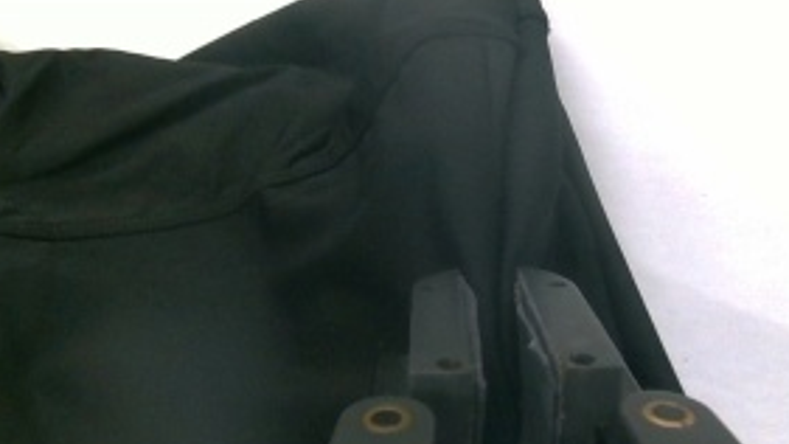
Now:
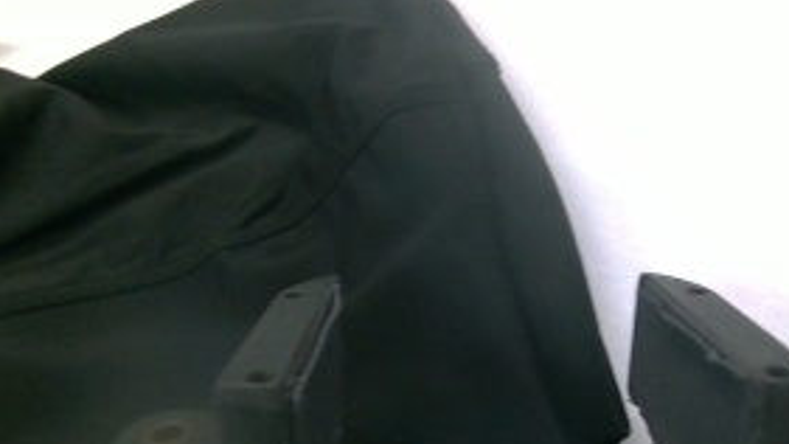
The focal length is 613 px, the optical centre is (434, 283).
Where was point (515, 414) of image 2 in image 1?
out of view
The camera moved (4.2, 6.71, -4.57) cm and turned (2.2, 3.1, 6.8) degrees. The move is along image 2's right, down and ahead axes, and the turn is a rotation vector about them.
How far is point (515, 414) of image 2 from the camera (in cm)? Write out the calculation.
Same point in image 1: out of view, so can't triangulate
Estimated depth ≈ 13.0 cm
